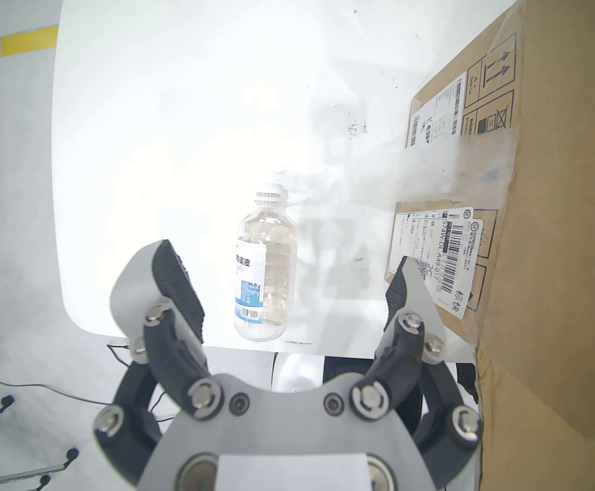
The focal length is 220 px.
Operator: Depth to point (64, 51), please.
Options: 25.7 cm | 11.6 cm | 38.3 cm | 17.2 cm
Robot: 25.7 cm
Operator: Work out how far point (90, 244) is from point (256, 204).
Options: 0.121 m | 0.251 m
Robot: 0.251 m
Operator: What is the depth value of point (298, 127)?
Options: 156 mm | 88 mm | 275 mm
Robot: 275 mm
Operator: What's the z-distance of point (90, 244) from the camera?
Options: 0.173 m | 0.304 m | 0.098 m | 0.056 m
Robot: 0.304 m
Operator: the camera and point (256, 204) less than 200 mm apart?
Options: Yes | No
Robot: No
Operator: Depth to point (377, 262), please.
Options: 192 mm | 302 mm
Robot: 302 mm
